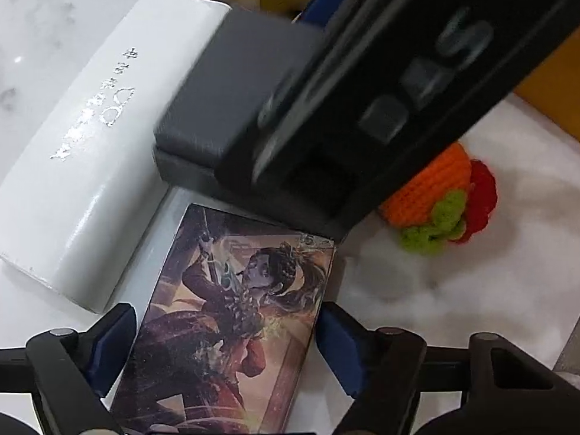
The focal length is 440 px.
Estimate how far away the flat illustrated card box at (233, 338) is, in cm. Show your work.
Actual span ≈ 5.2 cm
Edge pixels: (146, 312), (304, 360)
Apparent span = sqrt((304 - 146)^2 + (360 - 312)^2) = 165 px
Distance = focal length * actual span / apparent span = 440 * 5.2 / 165 = 13.9 cm
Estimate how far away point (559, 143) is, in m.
0.180
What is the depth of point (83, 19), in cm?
24.6
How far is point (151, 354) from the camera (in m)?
0.133
